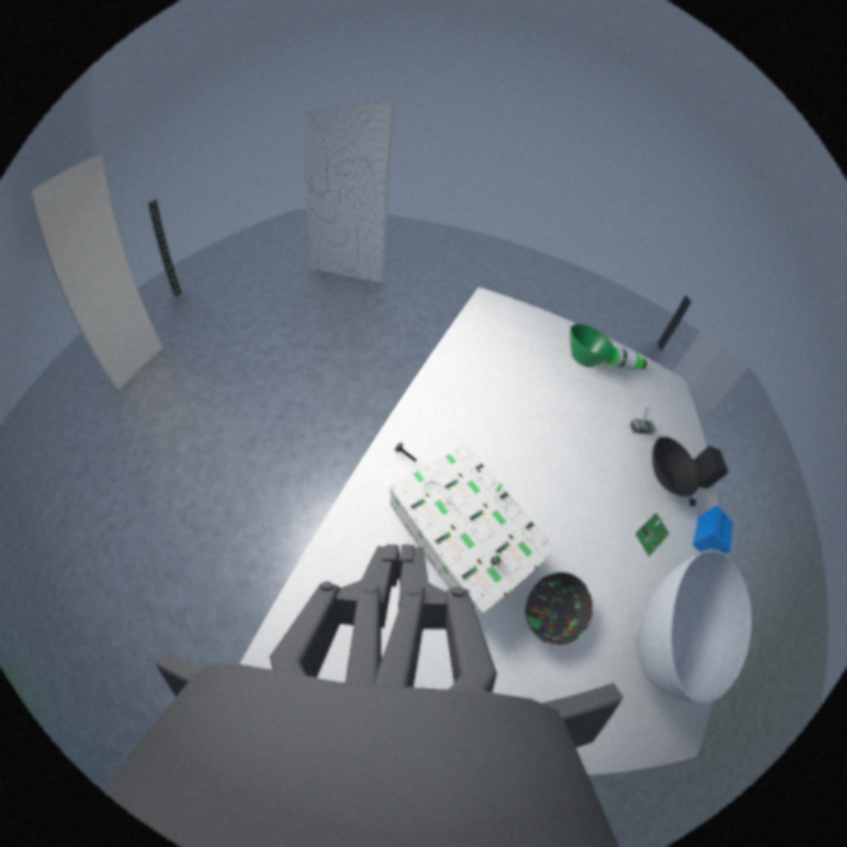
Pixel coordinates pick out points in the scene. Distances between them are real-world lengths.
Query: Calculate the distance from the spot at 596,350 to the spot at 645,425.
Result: 0.259 m
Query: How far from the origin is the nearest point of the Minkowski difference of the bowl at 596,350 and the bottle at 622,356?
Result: 0.021 m
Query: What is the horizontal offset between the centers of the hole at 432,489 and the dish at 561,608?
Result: 0.238 m
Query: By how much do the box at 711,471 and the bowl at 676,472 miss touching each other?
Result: 0.043 m
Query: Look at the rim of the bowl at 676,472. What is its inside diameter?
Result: 0.144 m
